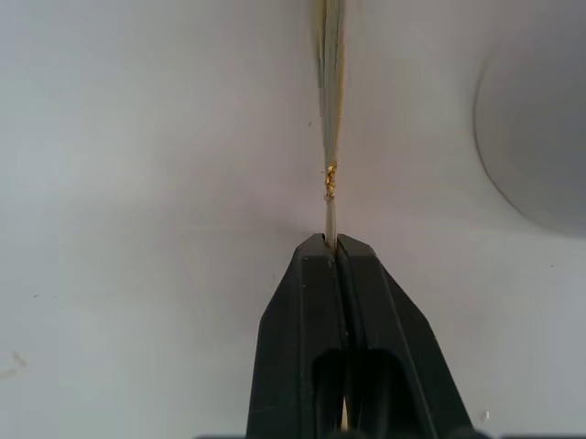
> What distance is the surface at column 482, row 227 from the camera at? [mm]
114
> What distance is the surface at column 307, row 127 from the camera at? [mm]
106
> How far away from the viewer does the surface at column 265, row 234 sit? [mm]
108
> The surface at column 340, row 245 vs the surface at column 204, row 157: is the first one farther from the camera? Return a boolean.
False
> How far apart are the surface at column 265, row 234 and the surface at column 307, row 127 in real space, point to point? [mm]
34
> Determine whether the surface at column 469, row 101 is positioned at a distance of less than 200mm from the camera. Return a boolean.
True
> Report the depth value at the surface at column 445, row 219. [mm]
113
